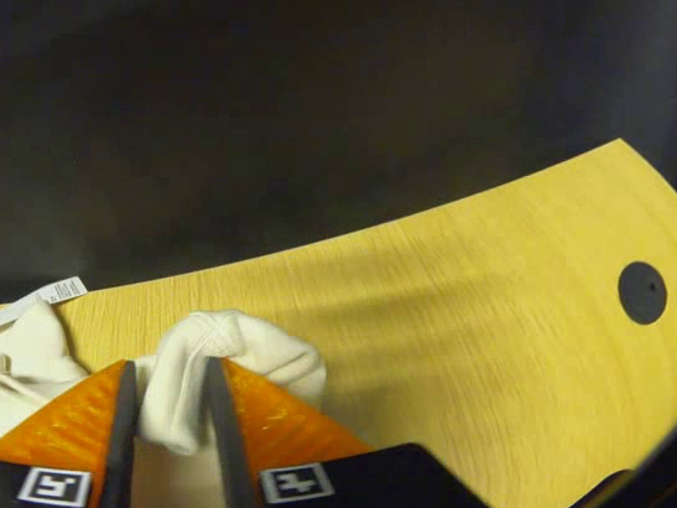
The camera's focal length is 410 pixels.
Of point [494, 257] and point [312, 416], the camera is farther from point [494, 257].
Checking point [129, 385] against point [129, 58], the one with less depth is point [129, 385].
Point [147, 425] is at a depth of 10.5 cm.
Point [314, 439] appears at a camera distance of 9.4 cm.
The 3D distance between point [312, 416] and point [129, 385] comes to 6.0 cm.
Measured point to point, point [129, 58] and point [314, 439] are 18.7 cm apart.
